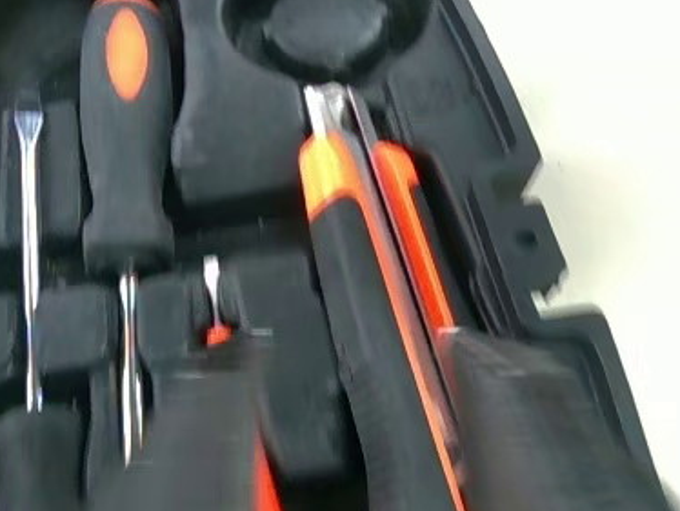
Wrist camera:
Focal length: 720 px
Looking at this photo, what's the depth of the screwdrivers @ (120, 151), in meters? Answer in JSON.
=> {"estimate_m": 0.179}
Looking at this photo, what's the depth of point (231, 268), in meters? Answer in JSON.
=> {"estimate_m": 0.165}
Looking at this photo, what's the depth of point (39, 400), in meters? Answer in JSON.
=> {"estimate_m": 0.152}
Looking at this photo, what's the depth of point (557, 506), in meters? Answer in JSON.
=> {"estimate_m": 0.062}
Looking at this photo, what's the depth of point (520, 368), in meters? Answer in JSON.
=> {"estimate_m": 0.079}
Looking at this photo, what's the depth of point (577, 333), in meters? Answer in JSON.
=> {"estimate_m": 0.149}
